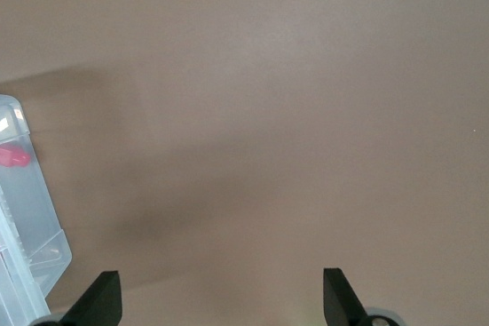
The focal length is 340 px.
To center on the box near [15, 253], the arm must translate left.
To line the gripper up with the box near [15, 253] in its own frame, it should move 31 centimeters to the left and 12 centimeters down.
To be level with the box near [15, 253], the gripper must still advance 30 centimeters.
